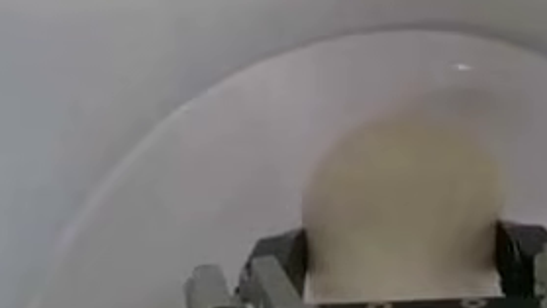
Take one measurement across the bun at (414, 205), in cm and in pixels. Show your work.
Real span ≈ 7.1 cm
Endpoints: (304, 205), (502, 205)
Apparent span = 502 − 304 = 198 px
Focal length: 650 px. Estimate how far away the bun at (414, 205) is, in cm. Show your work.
Depth = focal length × real span / apparent span = 650 × 7.1 / 198 = 23.3 cm
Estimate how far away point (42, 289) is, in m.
0.250
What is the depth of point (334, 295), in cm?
22.5
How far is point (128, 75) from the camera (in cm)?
27.8
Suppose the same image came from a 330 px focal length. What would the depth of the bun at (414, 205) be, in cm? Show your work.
Depth = focal length × real span / apparent span = 330 × 7.1 / 198 = 11.8 cm
